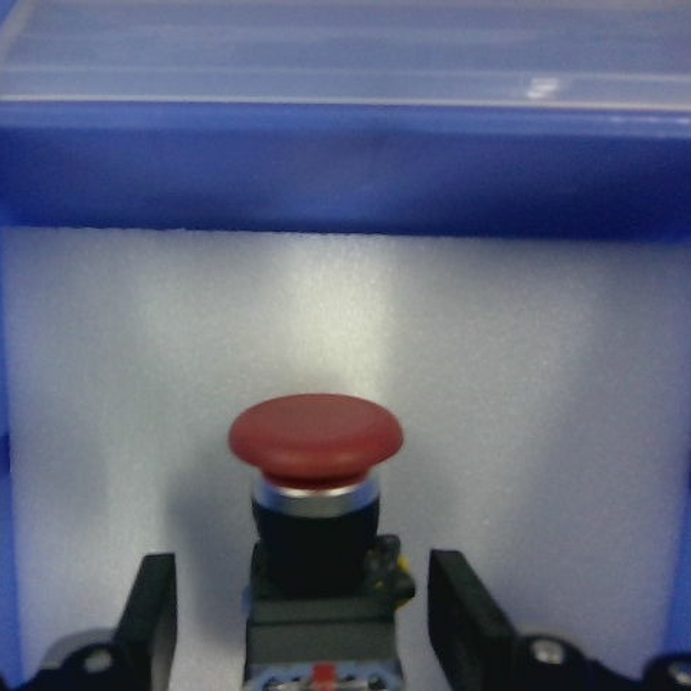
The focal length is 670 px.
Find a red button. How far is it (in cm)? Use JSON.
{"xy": [308, 439], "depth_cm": 14.0}
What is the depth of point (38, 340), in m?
0.17
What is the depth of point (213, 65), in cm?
12.6
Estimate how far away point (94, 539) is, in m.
0.18
